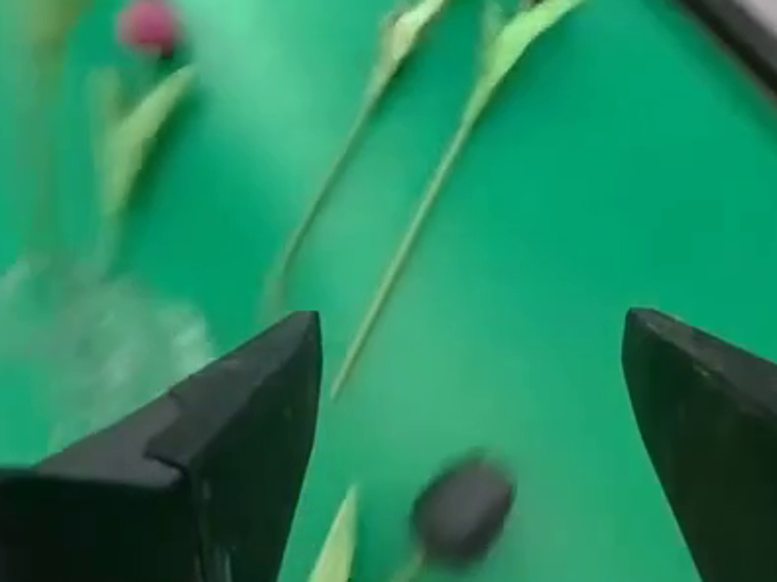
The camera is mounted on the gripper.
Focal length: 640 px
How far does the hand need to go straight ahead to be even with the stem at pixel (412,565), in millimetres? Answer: Roughly 110 millimetres
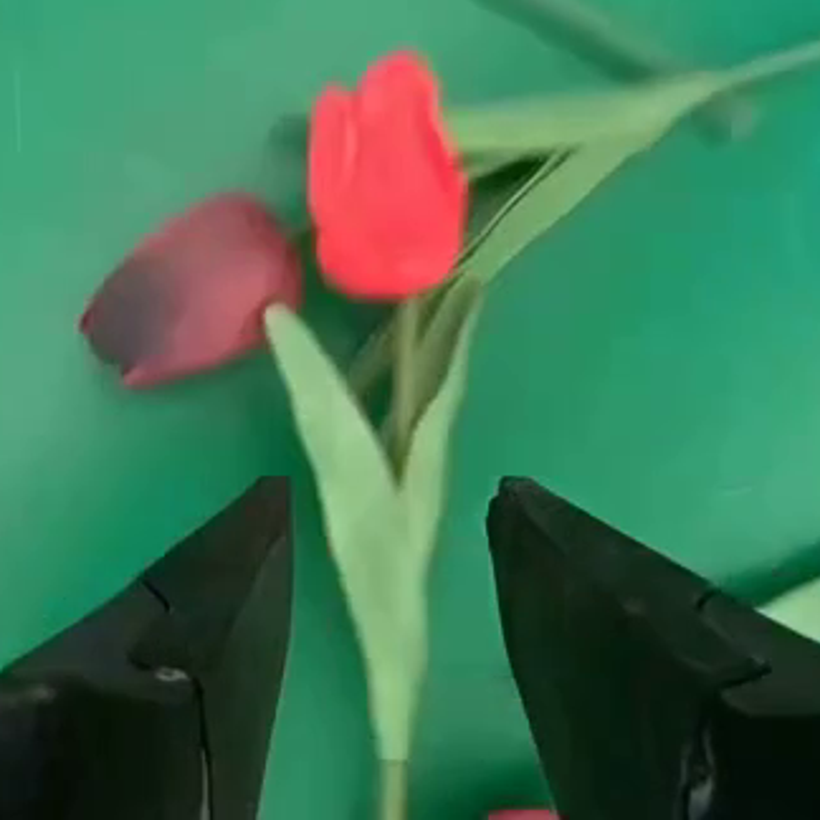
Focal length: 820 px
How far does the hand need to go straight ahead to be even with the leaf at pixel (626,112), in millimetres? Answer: Roughly 98 millimetres
